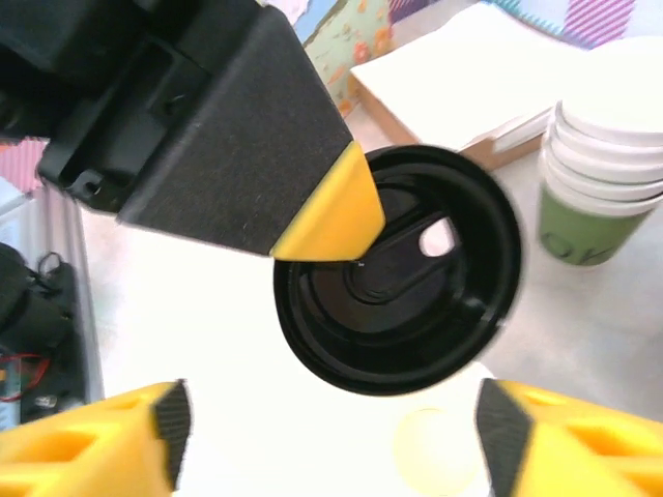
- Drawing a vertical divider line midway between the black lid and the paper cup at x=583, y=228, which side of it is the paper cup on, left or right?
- right
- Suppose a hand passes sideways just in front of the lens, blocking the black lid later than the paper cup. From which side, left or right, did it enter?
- right
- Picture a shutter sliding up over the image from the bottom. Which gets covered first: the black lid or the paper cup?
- the black lid
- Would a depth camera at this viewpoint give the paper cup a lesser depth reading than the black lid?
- no
